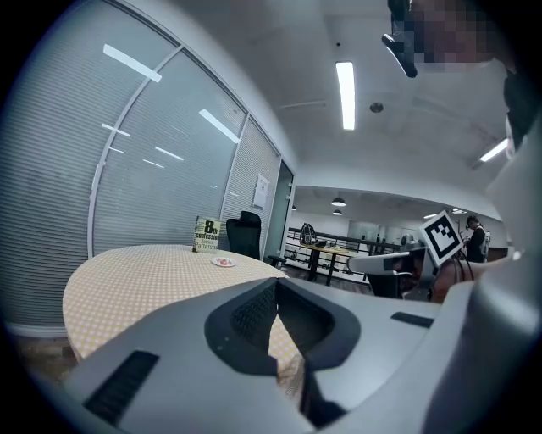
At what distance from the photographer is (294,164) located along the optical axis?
2973mm

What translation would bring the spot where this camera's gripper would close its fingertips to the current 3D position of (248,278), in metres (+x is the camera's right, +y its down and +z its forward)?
(-0.126, 0.255, 0.480)

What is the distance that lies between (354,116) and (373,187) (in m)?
1.617

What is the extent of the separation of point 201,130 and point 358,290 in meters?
3.481

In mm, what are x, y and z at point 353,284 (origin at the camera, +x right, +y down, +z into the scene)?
(1801, 1518, 2361)

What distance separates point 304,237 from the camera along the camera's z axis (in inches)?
92.46

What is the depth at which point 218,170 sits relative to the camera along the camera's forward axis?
120.0 cm

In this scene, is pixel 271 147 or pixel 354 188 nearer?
pixel 271 147

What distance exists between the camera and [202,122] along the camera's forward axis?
91.5 cm

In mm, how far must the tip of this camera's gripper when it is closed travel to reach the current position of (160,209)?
1069

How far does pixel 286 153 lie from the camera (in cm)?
252.5

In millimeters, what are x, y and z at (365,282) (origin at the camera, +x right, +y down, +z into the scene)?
(2132, 1529, 2355)

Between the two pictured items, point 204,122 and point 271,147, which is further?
point 271,147

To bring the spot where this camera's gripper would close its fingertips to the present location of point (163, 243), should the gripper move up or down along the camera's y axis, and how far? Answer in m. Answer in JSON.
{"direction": "down", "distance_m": 0.162}

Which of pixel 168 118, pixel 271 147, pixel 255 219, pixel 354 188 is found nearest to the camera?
pixel 168 118

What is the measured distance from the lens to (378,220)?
3.610 metres

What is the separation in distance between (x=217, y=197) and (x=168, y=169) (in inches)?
21.42

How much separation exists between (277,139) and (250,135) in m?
0.780

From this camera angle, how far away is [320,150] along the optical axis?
300.6cm

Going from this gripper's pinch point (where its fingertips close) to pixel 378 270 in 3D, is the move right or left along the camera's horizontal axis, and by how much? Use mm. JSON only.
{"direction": "right", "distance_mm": 162}

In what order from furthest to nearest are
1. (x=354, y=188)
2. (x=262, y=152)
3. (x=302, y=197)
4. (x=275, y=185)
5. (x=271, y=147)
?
(x=302, y=197) → (x=354, y=188) → (x=275, y=185) → (x=271, y=147) → (x=262, y=152)

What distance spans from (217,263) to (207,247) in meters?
0.212

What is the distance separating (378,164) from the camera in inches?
91.87

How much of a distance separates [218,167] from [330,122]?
103.34 inches

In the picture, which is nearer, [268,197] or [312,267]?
[268,197]

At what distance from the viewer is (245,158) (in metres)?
1.505

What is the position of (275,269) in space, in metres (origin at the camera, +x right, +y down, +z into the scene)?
(0.021, 0.348, 0.801)
